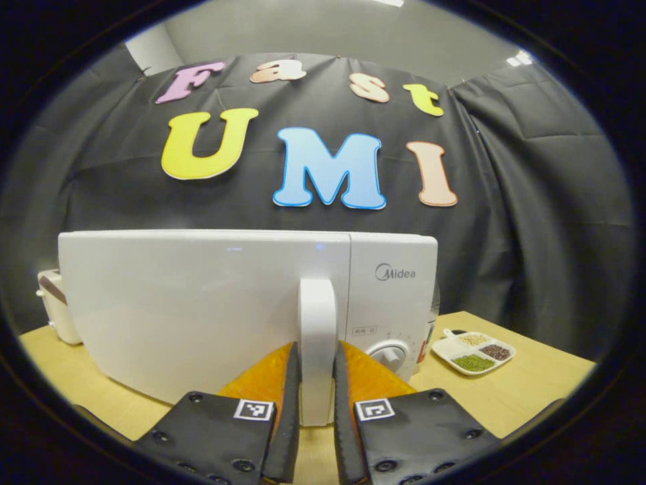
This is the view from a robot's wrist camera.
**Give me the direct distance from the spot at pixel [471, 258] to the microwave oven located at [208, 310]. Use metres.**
0.843 m

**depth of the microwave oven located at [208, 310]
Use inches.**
5.3 in

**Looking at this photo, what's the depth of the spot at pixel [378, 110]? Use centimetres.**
72.7 cm

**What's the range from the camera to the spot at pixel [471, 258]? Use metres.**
0.674 m

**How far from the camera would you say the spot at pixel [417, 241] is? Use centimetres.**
16.1 cm

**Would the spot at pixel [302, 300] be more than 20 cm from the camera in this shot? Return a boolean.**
False

